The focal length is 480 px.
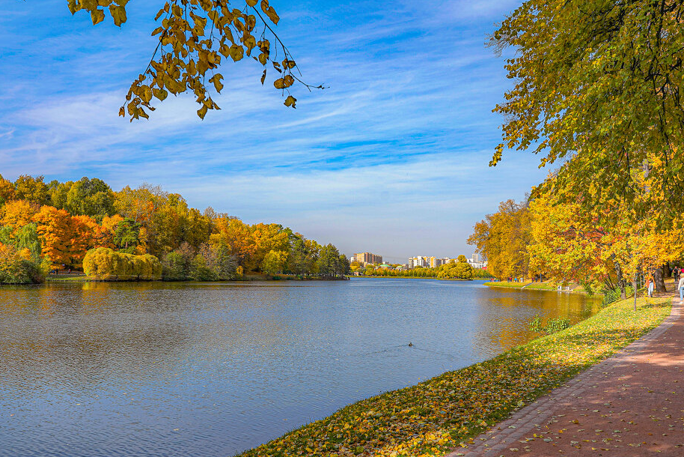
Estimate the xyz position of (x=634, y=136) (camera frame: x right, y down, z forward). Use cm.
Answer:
(406, -126, 689)

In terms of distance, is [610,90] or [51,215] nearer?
[610,90]

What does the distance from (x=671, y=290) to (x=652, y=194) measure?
33.0 m

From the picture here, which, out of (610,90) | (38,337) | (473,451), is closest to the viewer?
(473,451)

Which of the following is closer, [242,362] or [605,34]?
[605,34]

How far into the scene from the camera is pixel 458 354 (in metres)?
15.4

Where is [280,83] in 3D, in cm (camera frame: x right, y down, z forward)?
(-44, -103, 346)

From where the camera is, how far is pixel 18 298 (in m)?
31.1

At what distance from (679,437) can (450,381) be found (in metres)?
4.58

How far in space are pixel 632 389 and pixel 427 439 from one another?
13.7ft

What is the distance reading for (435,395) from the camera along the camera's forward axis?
28.7 feet

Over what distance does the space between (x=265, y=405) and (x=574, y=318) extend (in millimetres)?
20777

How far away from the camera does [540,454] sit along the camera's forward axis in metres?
5.41

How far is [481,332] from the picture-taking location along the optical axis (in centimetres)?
2082

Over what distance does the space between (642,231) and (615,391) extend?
5558 millimetres

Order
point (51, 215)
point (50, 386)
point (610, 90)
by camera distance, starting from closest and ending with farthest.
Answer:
point (610, 90) → point (50, 386) → point (51, 215)

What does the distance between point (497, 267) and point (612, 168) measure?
73.6 metres

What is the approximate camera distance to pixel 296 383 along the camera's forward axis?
11519 mm

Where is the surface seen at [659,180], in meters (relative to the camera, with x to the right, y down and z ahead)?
(5.27, -0.79, 8.21)

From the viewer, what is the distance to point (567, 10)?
8339mm

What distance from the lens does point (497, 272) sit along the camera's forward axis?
256 ft

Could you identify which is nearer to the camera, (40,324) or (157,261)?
(40,324)

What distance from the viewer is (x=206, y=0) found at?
3156mm
